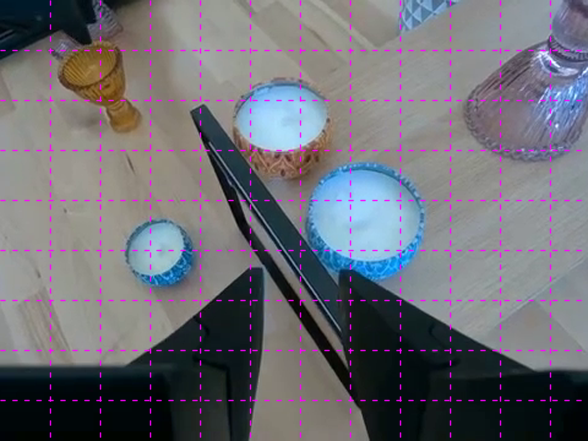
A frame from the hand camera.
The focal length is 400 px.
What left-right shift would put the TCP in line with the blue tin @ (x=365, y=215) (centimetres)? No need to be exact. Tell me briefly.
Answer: Maybe 4 cm to the right.
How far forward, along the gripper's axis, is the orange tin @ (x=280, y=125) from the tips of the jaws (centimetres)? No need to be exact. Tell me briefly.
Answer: Around 15 cm to go.
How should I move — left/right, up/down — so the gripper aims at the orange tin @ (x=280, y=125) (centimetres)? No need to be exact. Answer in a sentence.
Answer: Shift it 0 cm to the left and 2 cm up.
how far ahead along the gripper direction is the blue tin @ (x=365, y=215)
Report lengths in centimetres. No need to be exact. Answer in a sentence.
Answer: That'd be 10 cm.
